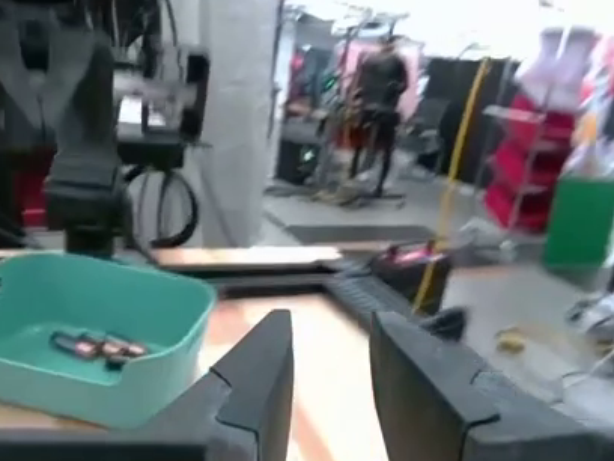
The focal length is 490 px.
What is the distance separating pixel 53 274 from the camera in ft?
1.525

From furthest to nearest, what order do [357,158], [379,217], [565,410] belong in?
[357,158]
[379,217]
[565,410]

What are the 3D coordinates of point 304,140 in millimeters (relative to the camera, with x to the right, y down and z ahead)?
(-31, -905, 5010)

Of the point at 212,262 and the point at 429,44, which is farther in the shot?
the point at 429,44

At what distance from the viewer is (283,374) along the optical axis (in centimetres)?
7.9

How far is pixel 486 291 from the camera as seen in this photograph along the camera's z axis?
3.129 meters

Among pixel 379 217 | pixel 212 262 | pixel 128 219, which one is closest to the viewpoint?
pixel 128 219

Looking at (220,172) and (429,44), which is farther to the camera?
(429,44)

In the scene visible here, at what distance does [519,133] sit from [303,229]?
5.559 ft

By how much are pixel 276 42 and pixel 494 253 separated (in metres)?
2.378

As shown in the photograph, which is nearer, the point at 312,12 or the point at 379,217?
the point at 379,217

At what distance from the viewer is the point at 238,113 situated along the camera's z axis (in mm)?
2250

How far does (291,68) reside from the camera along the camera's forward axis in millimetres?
5162

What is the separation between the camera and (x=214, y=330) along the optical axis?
0.538m

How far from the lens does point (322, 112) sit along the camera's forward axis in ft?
16.761

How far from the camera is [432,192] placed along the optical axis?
211.52 inches

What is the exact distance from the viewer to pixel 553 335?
2676mm

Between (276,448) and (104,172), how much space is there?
0.487 m

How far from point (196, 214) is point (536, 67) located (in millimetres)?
2920

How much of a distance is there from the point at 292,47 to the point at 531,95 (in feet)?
8.520

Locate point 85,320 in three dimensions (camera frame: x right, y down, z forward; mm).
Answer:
(-222, 89, 473)

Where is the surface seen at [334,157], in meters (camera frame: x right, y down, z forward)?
(0.273, -0.737, 5.020)

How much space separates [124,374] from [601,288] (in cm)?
384.3
